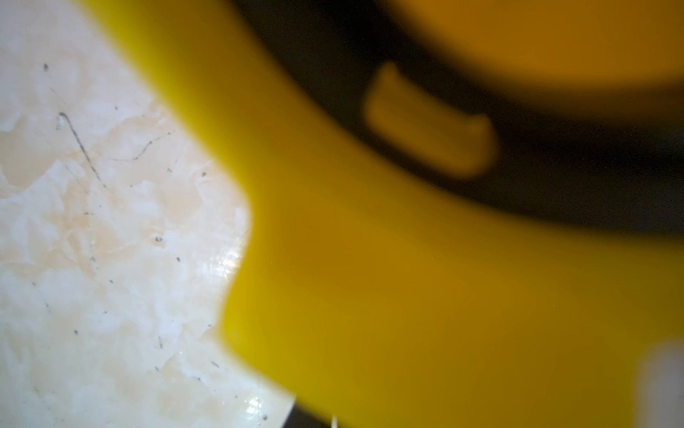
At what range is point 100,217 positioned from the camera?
11.1 centimetres

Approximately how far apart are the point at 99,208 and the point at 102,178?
14mm

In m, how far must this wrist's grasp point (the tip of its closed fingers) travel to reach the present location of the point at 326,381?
0.012

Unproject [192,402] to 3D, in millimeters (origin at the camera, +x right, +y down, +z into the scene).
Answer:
(-70, 91, 119)

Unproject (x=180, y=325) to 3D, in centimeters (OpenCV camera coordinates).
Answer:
(-7.2, 5.2, 11.3)

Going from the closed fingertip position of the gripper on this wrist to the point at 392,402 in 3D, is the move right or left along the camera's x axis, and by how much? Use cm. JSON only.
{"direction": "right", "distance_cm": 2.1}

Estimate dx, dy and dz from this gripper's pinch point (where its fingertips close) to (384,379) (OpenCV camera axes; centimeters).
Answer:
(1.8, 0.8, -0.9)

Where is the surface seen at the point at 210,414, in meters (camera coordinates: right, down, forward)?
(-0.060, 0.096, 0.118)

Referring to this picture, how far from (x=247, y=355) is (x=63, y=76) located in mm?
139

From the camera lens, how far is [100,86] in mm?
101

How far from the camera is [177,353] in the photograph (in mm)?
116

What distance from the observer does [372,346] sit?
88mm

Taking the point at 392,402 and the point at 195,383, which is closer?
the point at 392,402

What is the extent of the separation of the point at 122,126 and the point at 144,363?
0.352 feet

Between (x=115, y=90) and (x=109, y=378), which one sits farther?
(x=109, y=378)

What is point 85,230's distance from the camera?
0.373ft

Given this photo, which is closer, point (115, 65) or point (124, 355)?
point (115, 65)

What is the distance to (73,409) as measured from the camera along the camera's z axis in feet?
0.440

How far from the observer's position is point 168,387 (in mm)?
120

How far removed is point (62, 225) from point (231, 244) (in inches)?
3.50

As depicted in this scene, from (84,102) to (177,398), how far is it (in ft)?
0.445

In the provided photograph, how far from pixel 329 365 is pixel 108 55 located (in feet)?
0.479

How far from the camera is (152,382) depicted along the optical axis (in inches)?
4.77

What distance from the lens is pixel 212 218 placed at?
0.333 feet

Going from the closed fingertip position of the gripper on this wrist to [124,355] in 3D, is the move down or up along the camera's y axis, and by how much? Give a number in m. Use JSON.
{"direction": "down", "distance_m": 0.020}
